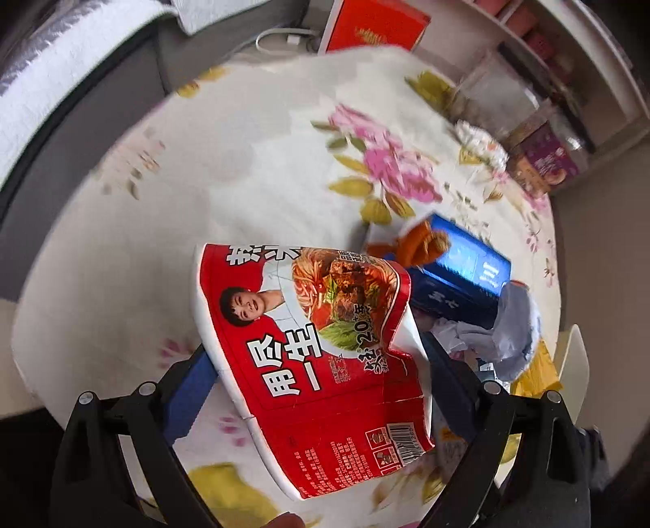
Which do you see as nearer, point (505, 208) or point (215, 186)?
point (215, 186)

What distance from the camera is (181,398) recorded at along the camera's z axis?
2.69 inches

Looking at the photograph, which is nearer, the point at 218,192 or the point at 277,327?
the point at 277,327

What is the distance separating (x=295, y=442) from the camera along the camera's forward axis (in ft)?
0.303

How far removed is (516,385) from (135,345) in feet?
1.166

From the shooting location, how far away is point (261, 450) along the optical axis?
0.091 metres

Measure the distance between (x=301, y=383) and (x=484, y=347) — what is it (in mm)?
132

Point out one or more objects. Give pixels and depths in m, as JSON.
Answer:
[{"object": "crumpled red noodle cup", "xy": [320, 365], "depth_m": 0.094}]

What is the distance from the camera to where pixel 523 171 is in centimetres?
26.8

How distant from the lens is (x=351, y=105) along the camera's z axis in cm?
25.5

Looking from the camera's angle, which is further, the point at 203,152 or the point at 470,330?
the point at 203,152

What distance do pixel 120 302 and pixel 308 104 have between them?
0.870 ft

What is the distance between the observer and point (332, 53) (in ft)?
0.950

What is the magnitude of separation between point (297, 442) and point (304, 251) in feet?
0.276

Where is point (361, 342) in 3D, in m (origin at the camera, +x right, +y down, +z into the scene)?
(0.016, 0.029, 0.095)

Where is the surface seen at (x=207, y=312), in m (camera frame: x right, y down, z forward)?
(-0.044, 0.017, 0.089)

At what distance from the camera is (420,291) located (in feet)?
0.610

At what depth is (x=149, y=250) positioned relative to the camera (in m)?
0.163
